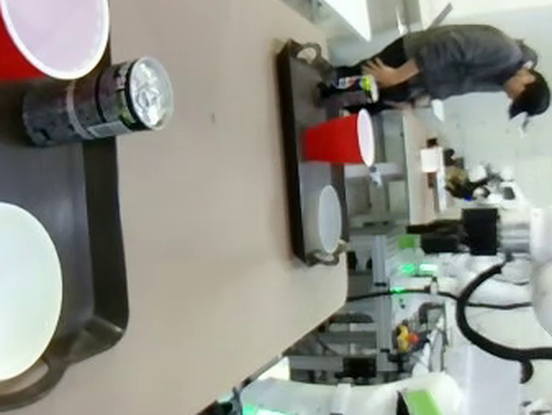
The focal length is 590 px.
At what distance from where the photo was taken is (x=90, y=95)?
1.421 ft

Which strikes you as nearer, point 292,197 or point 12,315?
point 12,315

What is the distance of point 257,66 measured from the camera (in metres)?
0.975

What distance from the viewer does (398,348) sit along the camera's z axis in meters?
2.803

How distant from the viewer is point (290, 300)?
1076mm

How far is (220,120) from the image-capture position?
823 millimetres

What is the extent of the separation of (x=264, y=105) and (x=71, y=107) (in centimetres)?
58.9

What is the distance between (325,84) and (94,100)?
0.798m

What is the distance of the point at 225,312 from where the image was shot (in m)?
0.810

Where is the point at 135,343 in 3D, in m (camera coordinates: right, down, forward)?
(-0.149, 0.147, 0.615)

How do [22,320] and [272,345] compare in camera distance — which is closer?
[22,320]

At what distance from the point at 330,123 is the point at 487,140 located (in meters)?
4.186

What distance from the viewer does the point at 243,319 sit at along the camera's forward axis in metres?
0.863

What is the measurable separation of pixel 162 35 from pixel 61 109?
279 mm

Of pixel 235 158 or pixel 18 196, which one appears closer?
pixel 18 196

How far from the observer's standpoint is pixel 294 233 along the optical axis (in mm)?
1091

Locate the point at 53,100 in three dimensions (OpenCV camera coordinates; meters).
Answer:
(-0.176, -0.085, 0.443)

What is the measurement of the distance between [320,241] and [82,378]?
64.8 cm

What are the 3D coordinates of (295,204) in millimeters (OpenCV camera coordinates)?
(36, -6, 1056)

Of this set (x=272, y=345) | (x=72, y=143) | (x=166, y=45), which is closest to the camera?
(x=72, y=143)

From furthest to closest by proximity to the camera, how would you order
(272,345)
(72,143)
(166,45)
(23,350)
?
(272,345) → (166,45) → (72,143) → (23,350)

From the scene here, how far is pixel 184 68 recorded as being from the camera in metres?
0.728

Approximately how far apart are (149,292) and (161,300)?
2.5 cm
